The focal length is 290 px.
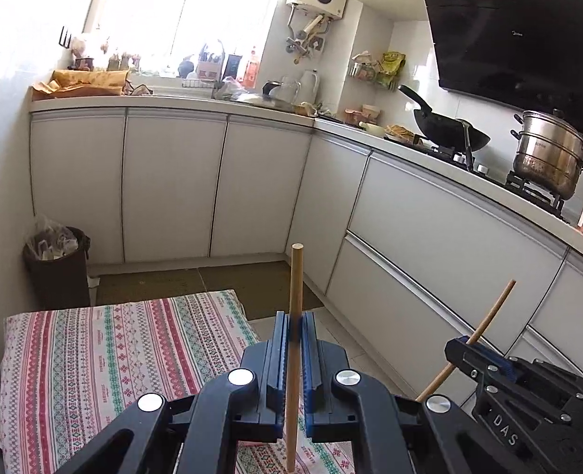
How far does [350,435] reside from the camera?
62 mm

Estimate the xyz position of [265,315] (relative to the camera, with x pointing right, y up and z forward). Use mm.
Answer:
(-107, -325, 1176)

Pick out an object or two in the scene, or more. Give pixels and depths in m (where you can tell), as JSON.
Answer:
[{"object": "black wok", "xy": [448, 128], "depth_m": 0.862}, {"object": "dark trash bin", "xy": [57, 267], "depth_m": 0.717}, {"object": "patterned tablecloth", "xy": [109, 366], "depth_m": 0.444}, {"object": "steel pot", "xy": [551, 154]}, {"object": "wooden chopstick", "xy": [295, 366]}]

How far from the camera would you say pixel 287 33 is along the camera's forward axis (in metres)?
1.444

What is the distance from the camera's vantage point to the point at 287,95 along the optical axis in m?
1.553

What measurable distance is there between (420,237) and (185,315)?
2.259 feet

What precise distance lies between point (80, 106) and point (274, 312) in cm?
112.4

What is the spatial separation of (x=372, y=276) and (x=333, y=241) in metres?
0.251

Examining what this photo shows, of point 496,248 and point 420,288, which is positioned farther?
point 420,288

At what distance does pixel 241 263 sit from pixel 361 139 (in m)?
0.836

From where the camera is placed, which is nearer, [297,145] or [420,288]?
[420,288]

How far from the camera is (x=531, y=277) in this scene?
512 millimetres

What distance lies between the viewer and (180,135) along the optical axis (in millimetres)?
1001

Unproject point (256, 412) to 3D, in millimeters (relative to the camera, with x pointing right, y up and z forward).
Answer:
(-10, -47, 68)

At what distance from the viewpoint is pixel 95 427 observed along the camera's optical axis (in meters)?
0.324

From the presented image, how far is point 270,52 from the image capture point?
147.9cm

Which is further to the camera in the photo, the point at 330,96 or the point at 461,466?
the point at 330,96

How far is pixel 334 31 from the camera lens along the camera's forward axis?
146.6 centimetres
